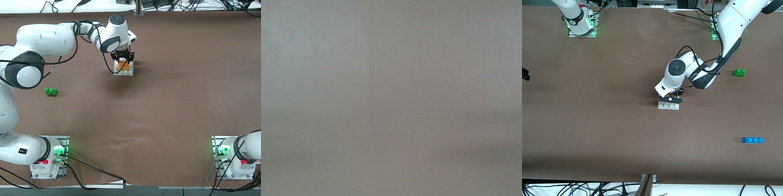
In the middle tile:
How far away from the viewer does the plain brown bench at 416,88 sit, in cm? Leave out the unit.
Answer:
54.2
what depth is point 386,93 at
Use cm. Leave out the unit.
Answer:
54.9
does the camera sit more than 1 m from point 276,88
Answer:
No.
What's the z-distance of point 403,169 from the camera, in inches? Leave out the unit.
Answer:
22.3
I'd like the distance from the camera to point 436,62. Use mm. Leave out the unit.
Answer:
532
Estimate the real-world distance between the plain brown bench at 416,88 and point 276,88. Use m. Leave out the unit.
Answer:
0.300
